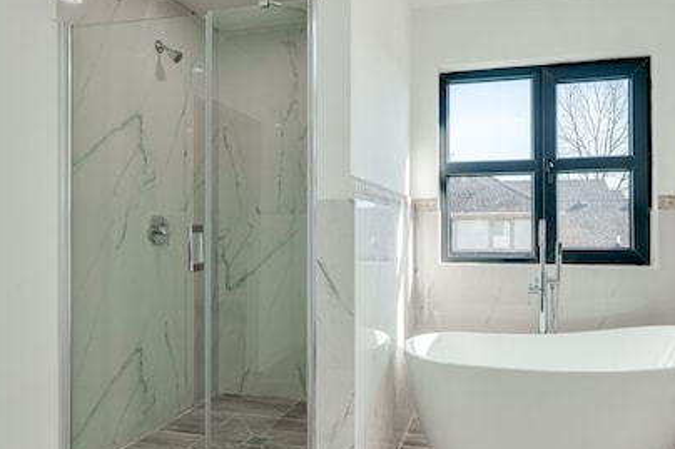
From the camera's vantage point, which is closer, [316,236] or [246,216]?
[316,236]

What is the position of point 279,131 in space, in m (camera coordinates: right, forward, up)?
(-0.24, 2.11, 0.40)

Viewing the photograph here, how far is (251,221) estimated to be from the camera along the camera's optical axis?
2200mm

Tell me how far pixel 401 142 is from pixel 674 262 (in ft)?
5.45

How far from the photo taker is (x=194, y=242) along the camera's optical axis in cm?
233

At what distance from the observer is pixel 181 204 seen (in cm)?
238

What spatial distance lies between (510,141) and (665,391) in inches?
66.4

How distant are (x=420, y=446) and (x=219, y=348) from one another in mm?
1157

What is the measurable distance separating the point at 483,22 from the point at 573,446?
2.34 metres

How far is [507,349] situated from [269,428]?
4.07ft

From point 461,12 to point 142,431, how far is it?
2.90 m

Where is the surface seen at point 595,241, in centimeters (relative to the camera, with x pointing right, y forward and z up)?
(152, 274, -10)

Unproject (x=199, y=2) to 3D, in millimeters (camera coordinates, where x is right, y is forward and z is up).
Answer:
(-812, 3010, 1331)

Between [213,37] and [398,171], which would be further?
[398,171]

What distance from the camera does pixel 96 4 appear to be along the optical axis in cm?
245

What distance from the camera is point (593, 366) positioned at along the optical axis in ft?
7.83

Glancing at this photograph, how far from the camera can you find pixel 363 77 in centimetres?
194

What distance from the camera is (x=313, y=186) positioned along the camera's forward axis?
193cm

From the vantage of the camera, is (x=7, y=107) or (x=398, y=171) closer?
(x=7, y=107)

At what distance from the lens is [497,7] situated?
9.32ft

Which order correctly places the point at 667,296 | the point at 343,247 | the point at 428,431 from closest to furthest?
the point at 343,247
the point at 428,431
the point at 667,296

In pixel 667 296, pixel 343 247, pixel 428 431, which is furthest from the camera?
pixel 667 296

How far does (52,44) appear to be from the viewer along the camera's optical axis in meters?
2.24
